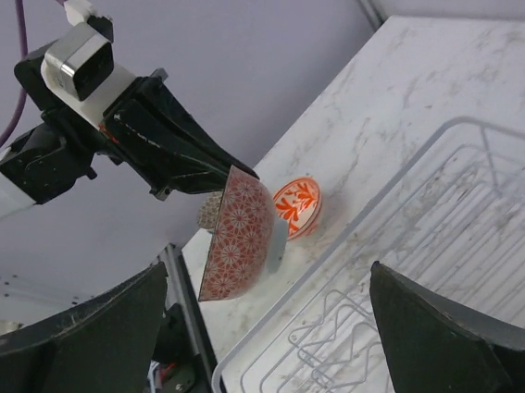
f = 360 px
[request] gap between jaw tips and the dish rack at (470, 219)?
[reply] 0.370 meters
